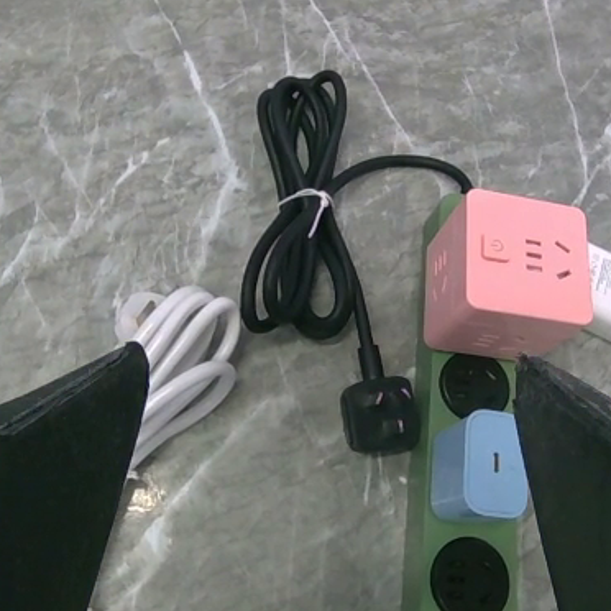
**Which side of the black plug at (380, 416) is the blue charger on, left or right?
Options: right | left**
right

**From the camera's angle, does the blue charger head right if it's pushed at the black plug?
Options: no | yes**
no

